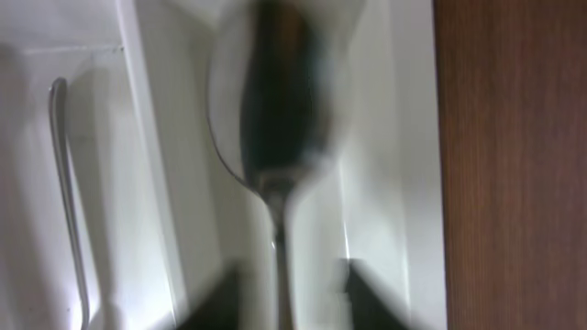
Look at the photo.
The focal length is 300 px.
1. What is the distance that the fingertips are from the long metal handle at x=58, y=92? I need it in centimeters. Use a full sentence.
The distance separating the long metal handle at x=58, y=92 from the fingertips is 14.2cm.
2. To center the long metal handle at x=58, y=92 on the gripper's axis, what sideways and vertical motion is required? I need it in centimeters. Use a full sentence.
To center the long metal handle at x=58, y=92 on the tool axis, the gripper moves 11.4cm left and 4.3cm up.
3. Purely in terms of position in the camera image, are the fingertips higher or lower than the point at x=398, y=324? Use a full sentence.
The fingertips are higher in the camera image.
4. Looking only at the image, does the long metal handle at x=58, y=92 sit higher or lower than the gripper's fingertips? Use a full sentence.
In the image, the long metal handle at x=58, y=92 appears higher than the gripper's fingertips.
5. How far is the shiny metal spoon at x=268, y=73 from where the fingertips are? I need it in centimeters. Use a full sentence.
The shiny metal spoon at x=268, y=73 sits 6.1cm from the gripper's fingertips.
